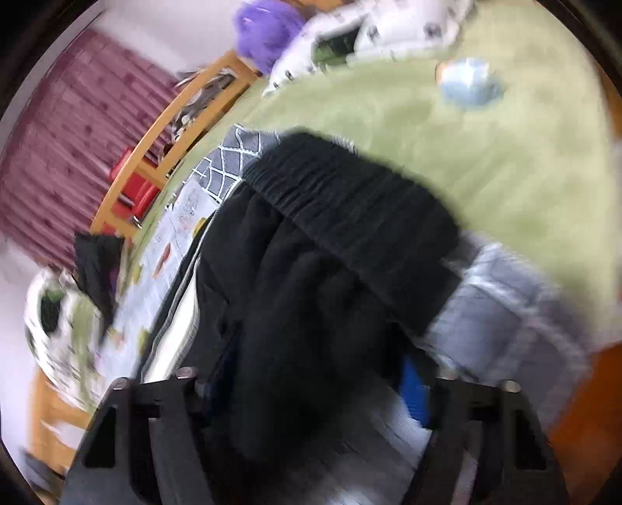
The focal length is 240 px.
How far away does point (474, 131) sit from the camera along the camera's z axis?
5.17 inches

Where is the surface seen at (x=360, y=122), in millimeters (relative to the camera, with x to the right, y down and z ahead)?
(49, -153, 221)

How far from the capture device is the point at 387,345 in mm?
97

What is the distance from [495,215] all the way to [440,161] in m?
0.06

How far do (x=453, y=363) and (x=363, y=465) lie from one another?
0.07 m

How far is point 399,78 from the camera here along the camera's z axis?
22.7 centimetres

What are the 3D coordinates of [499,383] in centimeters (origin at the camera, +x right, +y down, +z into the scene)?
(8.1, 5.2, 7.2)

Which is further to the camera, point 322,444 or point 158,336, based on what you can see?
point 158,336

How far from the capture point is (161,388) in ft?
0.21

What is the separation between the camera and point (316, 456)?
97 millimetres

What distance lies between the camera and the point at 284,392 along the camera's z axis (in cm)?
9.3

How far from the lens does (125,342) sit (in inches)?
15.67

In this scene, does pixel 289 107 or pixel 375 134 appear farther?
pixel 289 107

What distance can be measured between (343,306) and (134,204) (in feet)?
7.23

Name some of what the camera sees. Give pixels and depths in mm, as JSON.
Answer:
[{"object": "ribbed waistband", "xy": [350, 210], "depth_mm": 100}, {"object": "pants", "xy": [311, 295], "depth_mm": 99}]

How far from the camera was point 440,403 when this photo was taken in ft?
0.20

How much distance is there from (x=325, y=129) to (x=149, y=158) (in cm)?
220.0

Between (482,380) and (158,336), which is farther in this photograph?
(158,336)
